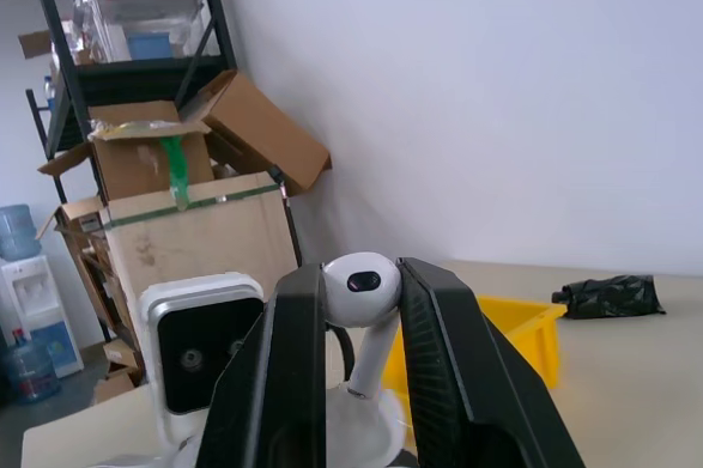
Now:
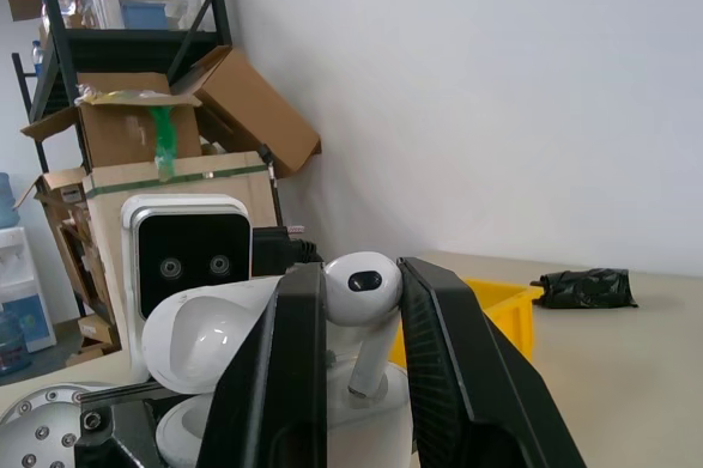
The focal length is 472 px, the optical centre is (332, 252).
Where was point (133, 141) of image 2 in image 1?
[146, 171]
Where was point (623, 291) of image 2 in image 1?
[649, 298]
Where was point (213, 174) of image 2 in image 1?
[226, 197]
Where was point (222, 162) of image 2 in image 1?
[234, 185]
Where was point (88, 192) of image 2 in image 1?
[105, 223]
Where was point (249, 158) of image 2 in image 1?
[261, 179]
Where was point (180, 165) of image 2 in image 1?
[193, 192]
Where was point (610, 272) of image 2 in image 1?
[634, 279]
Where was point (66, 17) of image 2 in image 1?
[75, 53]
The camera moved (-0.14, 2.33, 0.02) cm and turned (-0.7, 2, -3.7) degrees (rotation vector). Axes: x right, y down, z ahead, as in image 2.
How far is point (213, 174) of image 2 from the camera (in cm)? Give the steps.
In image 1: (226, 197)
Lens distortion: small
With the camera's turn undone = (226, 197) rotated by (0.7, -2, 3.7) degrees = (212, 183)
Parallax in y = 183 − 174 = 9 px, too small to triangulate
Depth by eye ≈ 106.7 cm
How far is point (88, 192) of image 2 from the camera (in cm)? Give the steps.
In image 1: (105, 223)
Lens distortion: small
With the camera's turn undone = (105, 223) rotated by (0.7, -2, 3.7) degrees = (87, 201)
Parallax in y = 201 − 192 = 9 px, too small to triangulate
Depth by eye ≈ 104.0 cm
